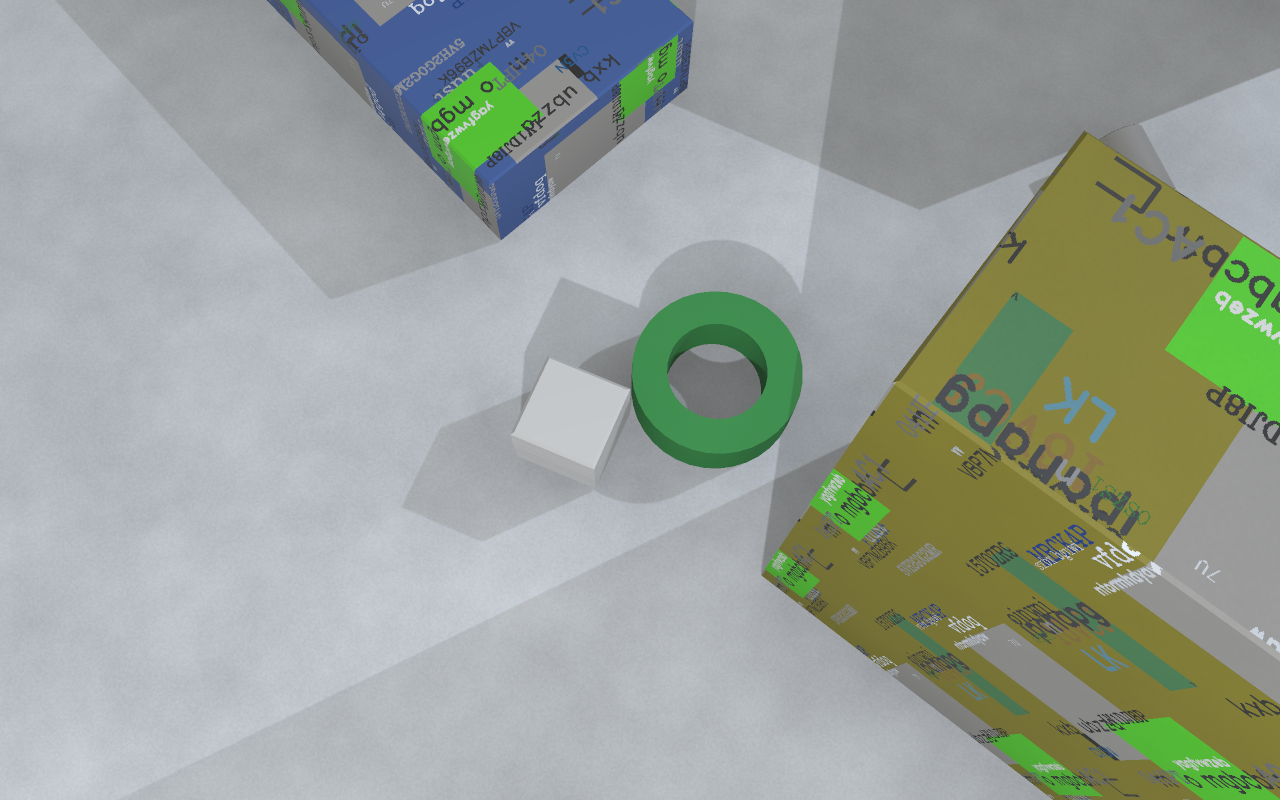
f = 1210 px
The camera sees the cube at (571, 421) at a depth of 0.370 m.
The depth of point (509, 77) is 0.390 m.
Relative to the camera, point (515, 31) is deeper than point (1194, 548) by 0.206 m.
Measured from the camera, point (1104, 791) is 0.317 m away.
